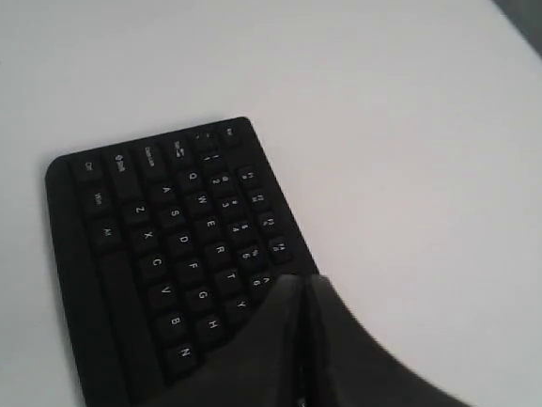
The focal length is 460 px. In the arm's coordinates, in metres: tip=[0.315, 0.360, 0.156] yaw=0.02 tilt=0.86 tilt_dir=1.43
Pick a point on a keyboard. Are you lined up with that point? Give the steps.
Keyboard: pixel (175, 229)
Going straight down, the gripper lands at: (234, 400)
Gap right in the picture ≈ -0.046 m
Gap up in the picture ≈ 0.097 m
Picture right, in the arm's axes = (cos(yaw), sin(yaw)) = (cos(0.02), sin(0.02)) = (1.000, 0.020)
Picture up, in the arm's axes = (-sin(yaw), cos(yaw)) = (-0.020, 1.000)
Move = gap right × picture right + gap up × picture up = -0.046 × (1.000, 0.020) + 0.097 × (-0.020, 1.000) = (-0.048, 0.096) m
New position = tip + move = (0.315, 0.360) + (-0.048, 0.096) = (0.267, 0.456) m
Distance to move = √((-0.048)² + 0.096²) = 0.107 m
Lined up (within 0.02 m)? 0.107 ≥ 0.02, so no
